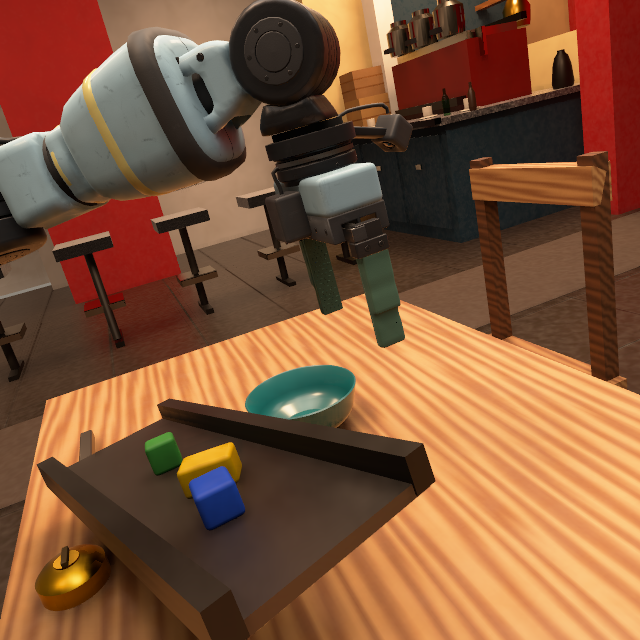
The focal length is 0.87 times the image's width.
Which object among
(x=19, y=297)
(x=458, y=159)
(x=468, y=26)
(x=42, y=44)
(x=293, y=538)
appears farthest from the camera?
(x=19, y=297)

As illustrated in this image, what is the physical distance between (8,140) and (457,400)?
56.7cm

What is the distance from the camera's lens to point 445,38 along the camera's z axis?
4985mm

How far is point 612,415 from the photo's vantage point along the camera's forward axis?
622 mm

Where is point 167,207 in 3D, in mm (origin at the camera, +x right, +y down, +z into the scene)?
(-1919, -1415, 7095)

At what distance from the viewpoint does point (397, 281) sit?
13.226 feet

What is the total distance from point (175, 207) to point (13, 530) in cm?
553.3

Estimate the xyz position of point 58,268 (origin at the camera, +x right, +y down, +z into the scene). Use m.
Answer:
(-3.153, -0.621, 6.799)

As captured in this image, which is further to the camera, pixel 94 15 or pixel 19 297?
pixel 19 297

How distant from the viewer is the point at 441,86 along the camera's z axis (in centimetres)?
519.9

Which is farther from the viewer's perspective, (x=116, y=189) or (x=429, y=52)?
(x=429, y=52)

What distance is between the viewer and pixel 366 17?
5956 mm

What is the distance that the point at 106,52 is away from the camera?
17.503ft

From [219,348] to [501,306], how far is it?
0.839 meters

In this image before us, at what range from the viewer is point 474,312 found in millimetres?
3126

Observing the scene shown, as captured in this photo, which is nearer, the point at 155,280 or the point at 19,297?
the point at 155,280

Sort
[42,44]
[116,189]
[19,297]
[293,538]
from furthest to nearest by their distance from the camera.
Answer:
[19,297]
[42,44]
[116,189]
[293,538]

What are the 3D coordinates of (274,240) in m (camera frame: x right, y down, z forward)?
(-0.368, -0.644, 4.566)

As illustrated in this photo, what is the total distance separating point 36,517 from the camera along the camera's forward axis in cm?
68.3

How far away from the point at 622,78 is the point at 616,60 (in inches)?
5.54

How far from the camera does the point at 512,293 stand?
128.94 inches

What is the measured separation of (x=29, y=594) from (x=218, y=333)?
327.9cm

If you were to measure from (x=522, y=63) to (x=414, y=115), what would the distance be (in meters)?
1.162
